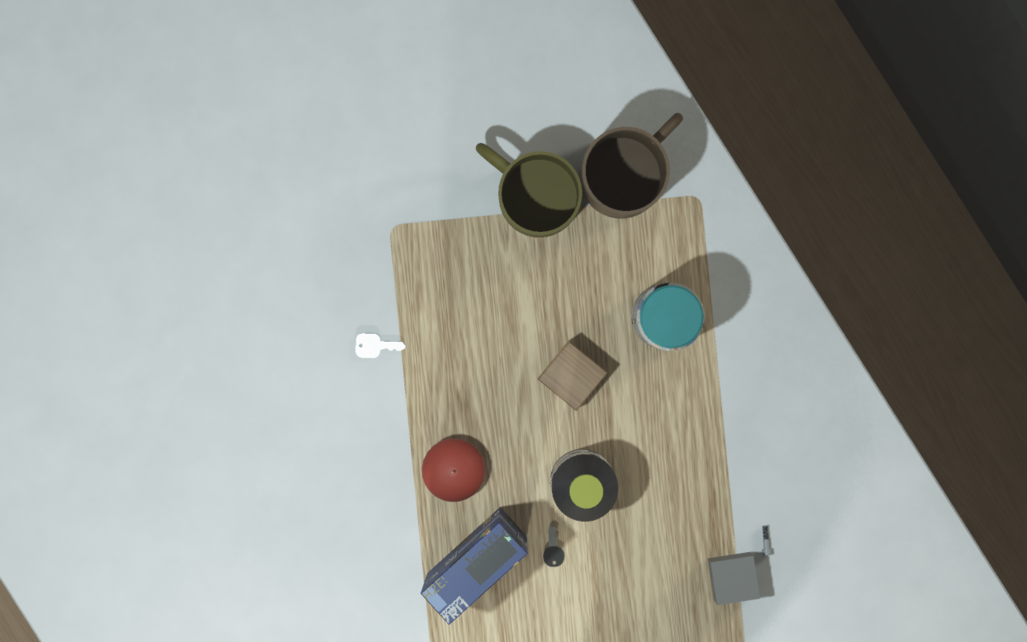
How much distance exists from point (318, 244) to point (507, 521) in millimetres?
323

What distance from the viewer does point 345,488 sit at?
8.201ft

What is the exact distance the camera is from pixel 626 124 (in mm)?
2498

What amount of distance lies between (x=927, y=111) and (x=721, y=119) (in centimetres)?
25.8

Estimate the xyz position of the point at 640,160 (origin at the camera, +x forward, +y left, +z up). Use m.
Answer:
(2.494, -0.121, 0.152)

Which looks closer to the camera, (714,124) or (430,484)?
(430,484)

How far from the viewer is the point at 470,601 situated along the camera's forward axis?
2319 millimetres

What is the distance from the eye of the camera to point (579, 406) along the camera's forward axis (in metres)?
2.453

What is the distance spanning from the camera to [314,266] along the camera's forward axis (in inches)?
98.37

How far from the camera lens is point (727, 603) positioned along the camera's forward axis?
2.459m

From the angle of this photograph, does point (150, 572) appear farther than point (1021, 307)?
No

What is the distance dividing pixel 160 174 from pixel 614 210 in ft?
1.458

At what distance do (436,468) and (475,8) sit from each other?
0.440 metres

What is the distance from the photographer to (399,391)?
8.199 feet

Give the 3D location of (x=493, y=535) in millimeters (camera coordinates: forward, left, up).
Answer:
(2319, 17, -190)

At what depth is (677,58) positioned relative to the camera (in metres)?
3.123
